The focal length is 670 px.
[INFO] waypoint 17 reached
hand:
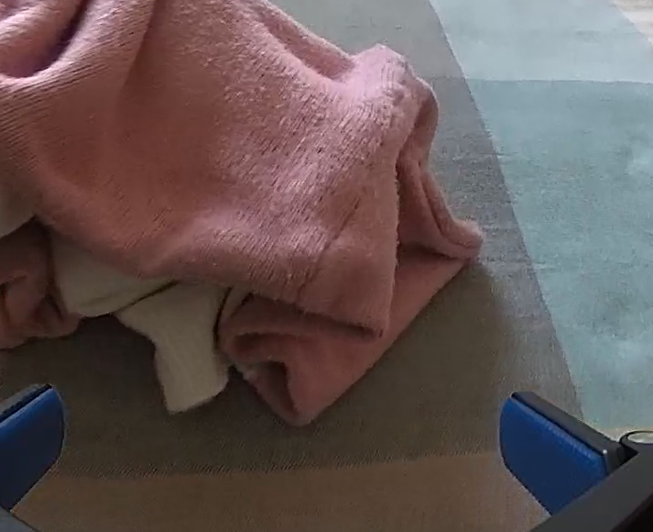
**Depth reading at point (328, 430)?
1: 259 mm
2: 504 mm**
1: 259 mm

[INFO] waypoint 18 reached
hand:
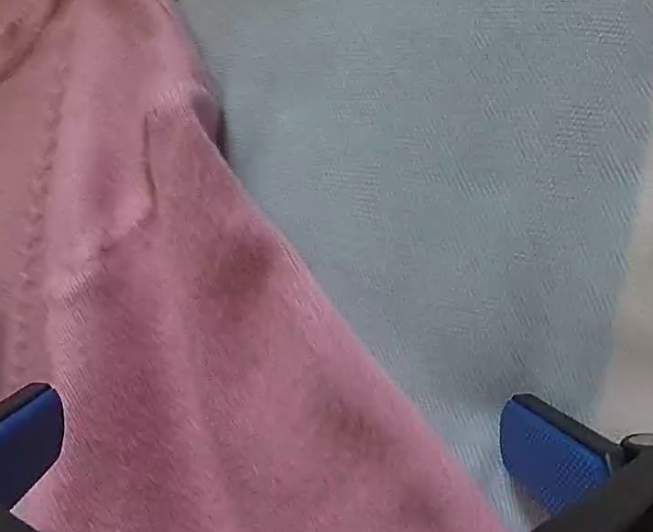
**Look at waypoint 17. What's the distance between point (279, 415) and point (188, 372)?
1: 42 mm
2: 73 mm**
1: 42 mm

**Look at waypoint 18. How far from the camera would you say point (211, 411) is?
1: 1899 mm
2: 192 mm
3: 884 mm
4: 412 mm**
2: 192 mm

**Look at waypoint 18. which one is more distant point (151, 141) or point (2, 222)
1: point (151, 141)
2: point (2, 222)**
2: point (2, 222)

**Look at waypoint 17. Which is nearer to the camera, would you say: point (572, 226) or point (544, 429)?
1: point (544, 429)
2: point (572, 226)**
1: point (544, 429)

